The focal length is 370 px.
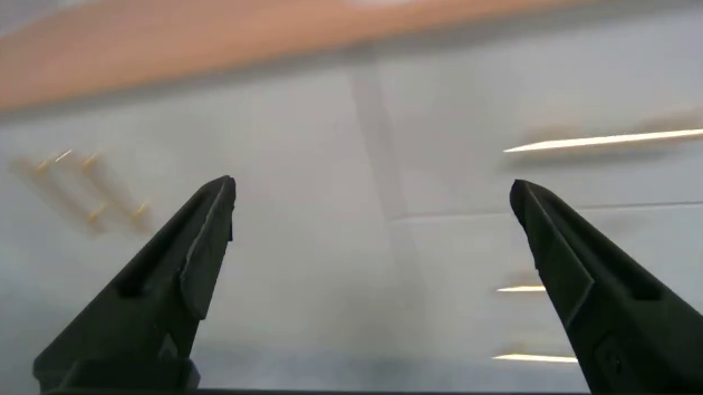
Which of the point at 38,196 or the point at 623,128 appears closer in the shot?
the point at 623,128

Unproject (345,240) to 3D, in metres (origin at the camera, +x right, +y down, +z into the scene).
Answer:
(-0.008, 0.055, 0.465)

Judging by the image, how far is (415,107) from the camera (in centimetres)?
32.0

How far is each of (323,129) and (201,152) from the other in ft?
0.475

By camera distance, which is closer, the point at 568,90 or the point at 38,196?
the point at 568,90

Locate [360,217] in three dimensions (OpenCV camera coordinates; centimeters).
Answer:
(1.1, 2.3, 43.0)

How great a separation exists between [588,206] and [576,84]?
0.146m

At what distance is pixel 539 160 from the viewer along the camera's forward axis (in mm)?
340

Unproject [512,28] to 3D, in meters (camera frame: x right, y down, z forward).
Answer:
(0.116, -0.122, 0.262)

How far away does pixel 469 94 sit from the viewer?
0.995 feet

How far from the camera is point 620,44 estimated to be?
0.259 metres

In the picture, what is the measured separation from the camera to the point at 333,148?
0.365 m

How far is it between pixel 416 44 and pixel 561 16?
101mm

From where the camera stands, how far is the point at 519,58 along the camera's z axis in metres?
0.276

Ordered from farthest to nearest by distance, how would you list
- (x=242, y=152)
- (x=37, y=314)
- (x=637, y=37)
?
1. (x=37, y=314)
2. (x=242, y=152)
3. (x=637, y=37)

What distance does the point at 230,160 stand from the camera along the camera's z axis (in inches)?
15.61

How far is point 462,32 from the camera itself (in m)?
0.269

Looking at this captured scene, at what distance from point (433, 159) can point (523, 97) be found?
0.096 metres

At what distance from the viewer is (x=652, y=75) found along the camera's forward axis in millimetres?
271

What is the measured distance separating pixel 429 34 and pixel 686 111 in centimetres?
21.3

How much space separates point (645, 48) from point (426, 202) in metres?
0.220

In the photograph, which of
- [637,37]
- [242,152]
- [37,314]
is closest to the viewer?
[637,37]

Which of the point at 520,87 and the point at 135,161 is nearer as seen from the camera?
the point at 520,87
